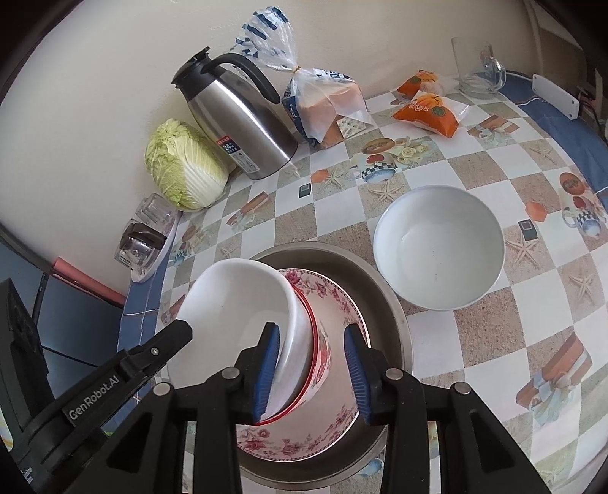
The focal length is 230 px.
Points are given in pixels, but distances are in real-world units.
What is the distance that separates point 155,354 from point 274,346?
0.080m

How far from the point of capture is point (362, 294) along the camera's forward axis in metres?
0.183

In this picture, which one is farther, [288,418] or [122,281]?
[122,281]

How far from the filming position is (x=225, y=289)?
167 millimetres

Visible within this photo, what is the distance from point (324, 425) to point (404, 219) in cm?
19.4

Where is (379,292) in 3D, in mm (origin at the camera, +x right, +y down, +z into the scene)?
(54, 19, 170)

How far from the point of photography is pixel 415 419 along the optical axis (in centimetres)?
5.2

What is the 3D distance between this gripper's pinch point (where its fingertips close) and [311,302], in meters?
0.091

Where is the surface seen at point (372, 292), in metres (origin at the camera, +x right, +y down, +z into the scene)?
(0.050, 0.019, 0.176)

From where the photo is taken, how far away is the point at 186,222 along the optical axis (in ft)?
1.705

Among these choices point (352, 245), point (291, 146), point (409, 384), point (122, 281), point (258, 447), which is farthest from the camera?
point (122, 281)

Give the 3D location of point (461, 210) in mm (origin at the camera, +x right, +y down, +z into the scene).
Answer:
(140, -52, 176)

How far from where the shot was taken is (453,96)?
0.933ft

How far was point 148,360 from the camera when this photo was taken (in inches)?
4.01

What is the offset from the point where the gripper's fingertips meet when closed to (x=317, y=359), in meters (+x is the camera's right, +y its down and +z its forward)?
(0.004, 0.018, 0.003)

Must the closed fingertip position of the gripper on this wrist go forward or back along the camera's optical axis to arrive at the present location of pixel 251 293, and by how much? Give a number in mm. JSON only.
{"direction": "forward", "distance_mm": 34}

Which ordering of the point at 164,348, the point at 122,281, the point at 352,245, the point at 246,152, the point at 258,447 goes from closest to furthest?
the point at 164,348, the point at 258,447, the point at 352,245, the point at 246,152, the point at 122,281

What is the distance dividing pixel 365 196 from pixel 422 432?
0.281m

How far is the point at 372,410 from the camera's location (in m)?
0.063

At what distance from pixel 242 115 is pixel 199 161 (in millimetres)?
131

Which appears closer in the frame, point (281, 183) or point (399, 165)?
point (399, 165)

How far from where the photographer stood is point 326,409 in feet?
0.546

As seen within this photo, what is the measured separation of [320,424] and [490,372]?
0.155 meters

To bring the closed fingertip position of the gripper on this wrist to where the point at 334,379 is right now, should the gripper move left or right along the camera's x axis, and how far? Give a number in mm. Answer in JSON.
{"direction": "right", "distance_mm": 21}

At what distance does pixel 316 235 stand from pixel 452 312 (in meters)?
0.189

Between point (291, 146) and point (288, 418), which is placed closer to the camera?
point (288, 418)

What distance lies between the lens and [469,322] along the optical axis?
172 mm
